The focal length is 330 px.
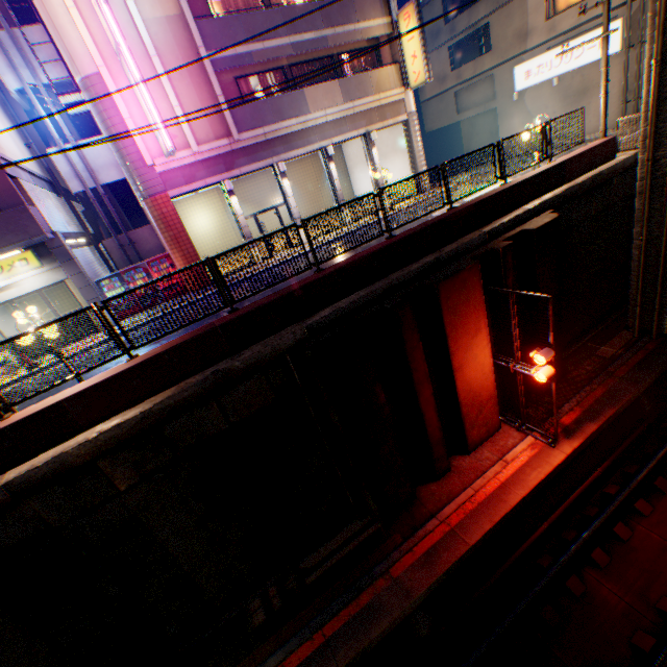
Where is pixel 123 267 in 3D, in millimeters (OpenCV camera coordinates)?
(-11974, -3773, 19016)

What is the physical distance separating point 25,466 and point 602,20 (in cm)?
1996

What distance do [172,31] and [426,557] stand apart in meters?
20.7

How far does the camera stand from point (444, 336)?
29.2 feet

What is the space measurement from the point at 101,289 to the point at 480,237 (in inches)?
622

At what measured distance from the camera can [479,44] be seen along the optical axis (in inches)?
941

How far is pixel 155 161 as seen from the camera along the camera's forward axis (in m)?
14.3

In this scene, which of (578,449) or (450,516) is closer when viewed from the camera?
(450,516)

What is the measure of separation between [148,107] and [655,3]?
16021 millimetres

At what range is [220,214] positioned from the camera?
22922 mm

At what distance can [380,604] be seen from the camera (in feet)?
25.9

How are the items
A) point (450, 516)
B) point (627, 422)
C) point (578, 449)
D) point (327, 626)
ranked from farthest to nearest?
point (627, 422) > point (578, 449) > point (450, 516) > point (327, 626)

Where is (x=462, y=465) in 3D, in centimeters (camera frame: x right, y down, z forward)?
(404, 414, 1047)

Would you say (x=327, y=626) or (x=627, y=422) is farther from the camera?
(x=627, y=422)

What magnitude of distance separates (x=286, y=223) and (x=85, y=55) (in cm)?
1401

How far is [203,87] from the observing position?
1453cm

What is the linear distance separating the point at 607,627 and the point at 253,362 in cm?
964

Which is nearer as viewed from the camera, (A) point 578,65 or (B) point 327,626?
(B) point 327,626

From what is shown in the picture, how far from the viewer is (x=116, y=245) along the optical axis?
18594mm

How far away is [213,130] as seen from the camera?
1509cm

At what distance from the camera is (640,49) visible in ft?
56.6

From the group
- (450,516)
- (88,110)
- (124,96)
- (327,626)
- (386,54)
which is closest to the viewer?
(327,626)

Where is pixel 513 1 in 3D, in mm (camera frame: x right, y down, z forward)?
(11337, -20933, 21031)
